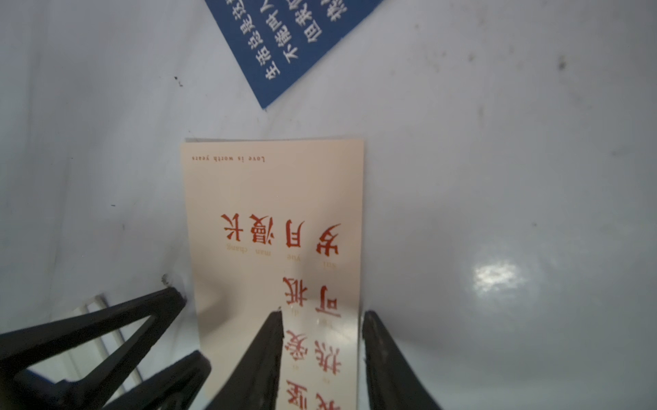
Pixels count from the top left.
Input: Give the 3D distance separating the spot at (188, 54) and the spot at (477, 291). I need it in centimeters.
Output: 15.6
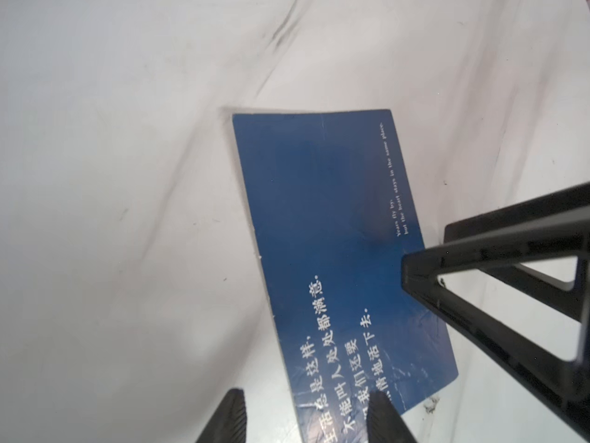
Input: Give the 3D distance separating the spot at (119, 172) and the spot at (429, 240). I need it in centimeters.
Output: 15.1
